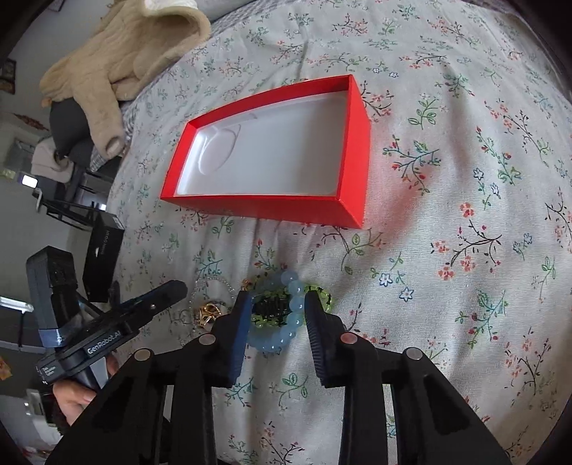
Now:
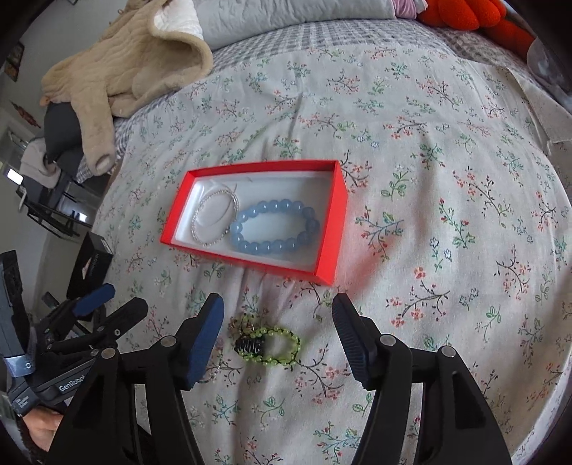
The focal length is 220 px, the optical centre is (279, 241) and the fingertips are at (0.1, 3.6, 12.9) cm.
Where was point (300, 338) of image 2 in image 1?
[330, 296]
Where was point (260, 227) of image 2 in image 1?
[269, 163]
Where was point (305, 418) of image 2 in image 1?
[332, 401]
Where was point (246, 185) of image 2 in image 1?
[251, 123]
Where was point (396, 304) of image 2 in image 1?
[443, 249]
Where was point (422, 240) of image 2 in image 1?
[464, 171]
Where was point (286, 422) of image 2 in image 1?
[309, 406]
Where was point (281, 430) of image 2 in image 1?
[304, 415]
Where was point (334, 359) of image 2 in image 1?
[369, 323]
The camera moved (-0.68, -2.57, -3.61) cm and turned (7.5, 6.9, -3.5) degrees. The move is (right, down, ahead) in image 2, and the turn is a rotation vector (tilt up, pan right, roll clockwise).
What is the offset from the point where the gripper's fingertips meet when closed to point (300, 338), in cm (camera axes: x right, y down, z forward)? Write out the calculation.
Match in image 1: (330, 296)
Lens distortion: small
With the camera's turn undone = (330, 296) rotated by (-7.5, -6.9, 3.5) degrees = (300, 329)
Parallax in y = 329 - 338 = -9 px, too small to triangulate
Depth ~ 17.9 cm
Right of the camera ~ 1.8 cm
Down from the camera ~ 8.5 cm
Offset = (right, down, depth) - fingertips = (1.8, 8.5, 17.9) - (0.1, 3.6, 12.9) = (1.7, 4.9, 5.0) cm
Between the fingers? no
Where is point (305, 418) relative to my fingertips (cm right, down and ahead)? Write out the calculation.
Match in image 1: (332, 401)
Lens distortion: too large to triangulate
Depth ~ 14.3 cm
Right of the camera ~ 2.3 cm
Down from the camera ~ 15.2 cm
Offset = (right, down, depth) - fingertips = (2.3, 15.2, 14.3) - (0.1, 3.6, 12.9) = (2.2, 11.6, 1.4) cm
Between the fingers? no
